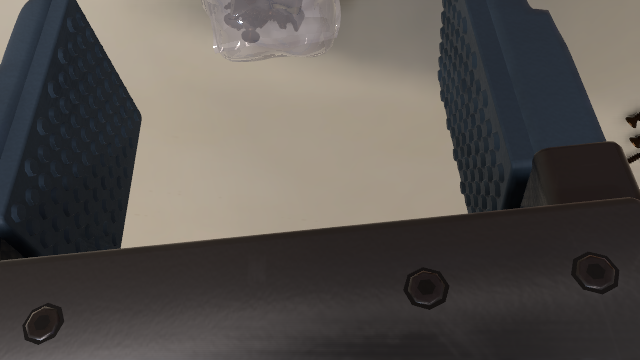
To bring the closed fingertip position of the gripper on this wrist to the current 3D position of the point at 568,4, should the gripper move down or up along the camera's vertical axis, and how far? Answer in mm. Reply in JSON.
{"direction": "up", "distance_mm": 24}

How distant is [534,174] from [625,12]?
0.453 ft

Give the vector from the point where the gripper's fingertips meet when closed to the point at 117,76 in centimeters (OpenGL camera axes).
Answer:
(-3.5, -0.7, -0.3)

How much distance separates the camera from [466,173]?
11.5 centimetres

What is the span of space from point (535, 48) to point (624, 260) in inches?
1.55

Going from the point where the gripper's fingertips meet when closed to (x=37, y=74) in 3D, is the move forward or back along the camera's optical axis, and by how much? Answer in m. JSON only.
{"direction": "back", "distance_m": 0.026}

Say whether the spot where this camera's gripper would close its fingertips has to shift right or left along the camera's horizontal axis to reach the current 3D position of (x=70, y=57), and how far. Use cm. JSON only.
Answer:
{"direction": "left", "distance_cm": 3.7}

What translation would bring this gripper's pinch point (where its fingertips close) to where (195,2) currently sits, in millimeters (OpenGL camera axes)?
(-27, 23, -49)

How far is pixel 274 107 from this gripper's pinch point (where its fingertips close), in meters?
0.090

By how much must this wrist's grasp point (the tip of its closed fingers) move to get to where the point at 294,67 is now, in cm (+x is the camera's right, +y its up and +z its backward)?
(0.1, 0.8, -7.3)

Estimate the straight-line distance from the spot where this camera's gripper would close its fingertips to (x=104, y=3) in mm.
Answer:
76

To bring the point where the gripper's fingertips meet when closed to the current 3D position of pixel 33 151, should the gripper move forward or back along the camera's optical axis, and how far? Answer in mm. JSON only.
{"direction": "back", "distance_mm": 32}

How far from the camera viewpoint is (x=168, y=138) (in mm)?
228

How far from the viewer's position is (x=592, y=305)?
0.061 meters

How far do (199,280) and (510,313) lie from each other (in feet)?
0.112

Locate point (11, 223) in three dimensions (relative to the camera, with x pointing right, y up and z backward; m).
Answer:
(-0.046, -0.006, -0.087)

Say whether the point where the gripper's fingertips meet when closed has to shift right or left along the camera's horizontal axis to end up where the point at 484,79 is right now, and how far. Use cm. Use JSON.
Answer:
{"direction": "right", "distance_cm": 3.5}

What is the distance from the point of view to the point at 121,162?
0.128m

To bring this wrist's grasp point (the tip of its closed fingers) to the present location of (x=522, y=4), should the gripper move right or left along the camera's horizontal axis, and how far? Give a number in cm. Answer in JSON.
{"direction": "right", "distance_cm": 4.3}

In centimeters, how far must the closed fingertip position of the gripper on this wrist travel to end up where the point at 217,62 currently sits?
7.4
